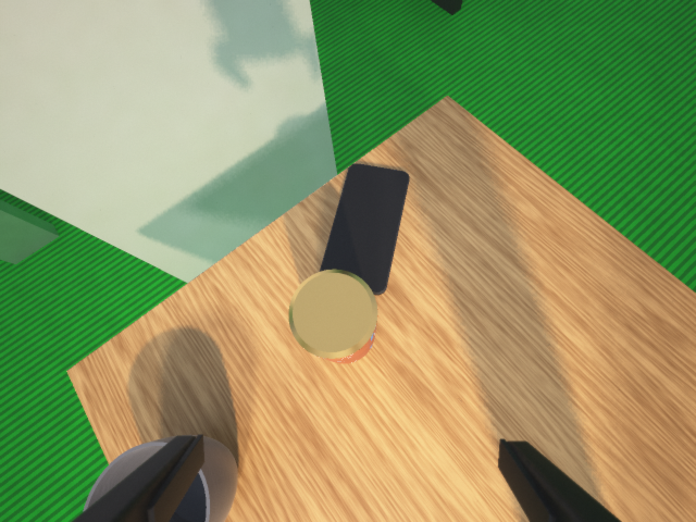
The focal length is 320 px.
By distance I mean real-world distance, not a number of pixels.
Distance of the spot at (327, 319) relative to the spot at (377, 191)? About 21.1 cm
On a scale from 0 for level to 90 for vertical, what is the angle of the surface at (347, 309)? About 0°
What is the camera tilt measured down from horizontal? About 70°
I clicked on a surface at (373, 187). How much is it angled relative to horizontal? About 0°
